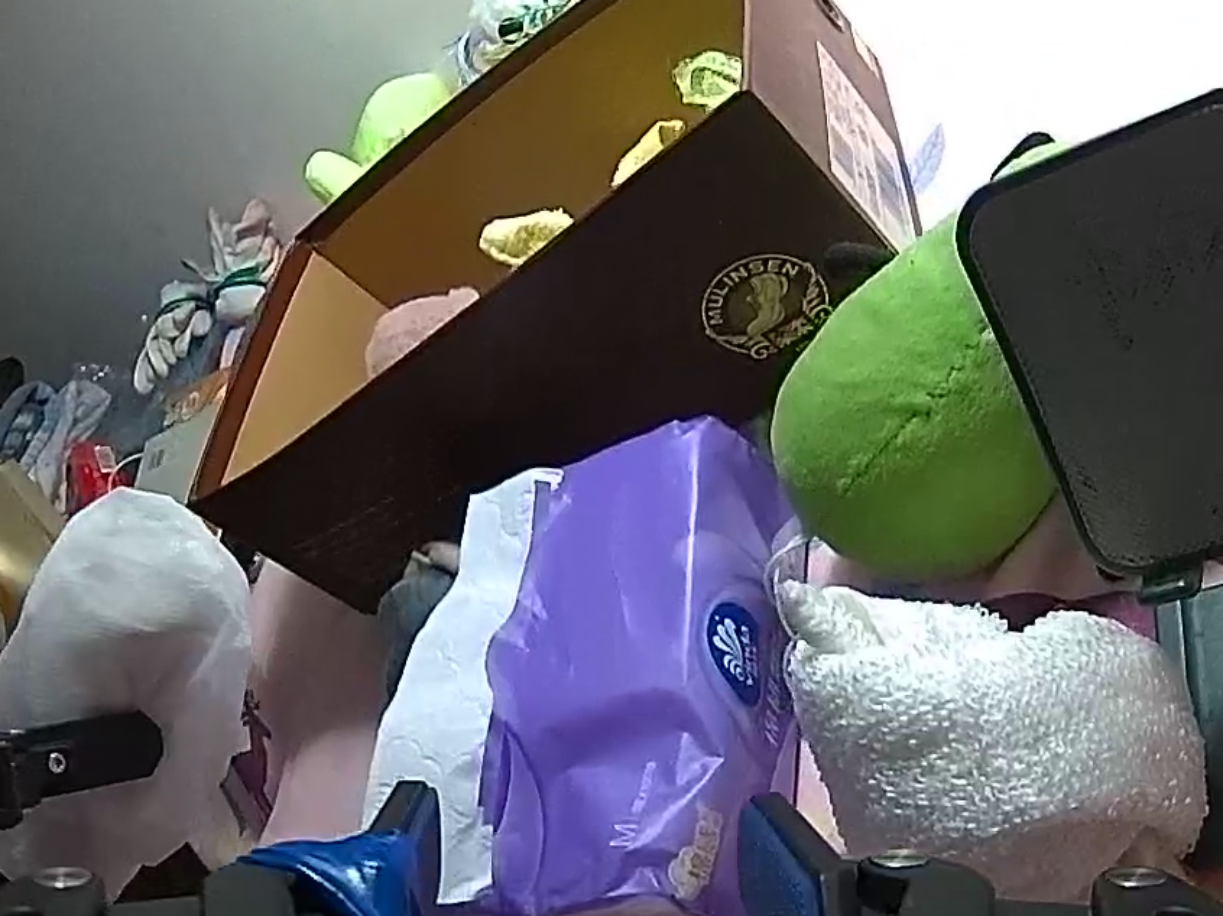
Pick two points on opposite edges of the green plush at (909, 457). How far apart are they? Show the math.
Physical size ≈ 8.2 cm
Endpoints: (849, 295), (957, 583)
Size in pixels = √((957 - 849)² + (583 - 295)²) = 308 px
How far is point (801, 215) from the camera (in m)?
0.33
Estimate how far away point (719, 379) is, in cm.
38.1
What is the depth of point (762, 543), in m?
0.31
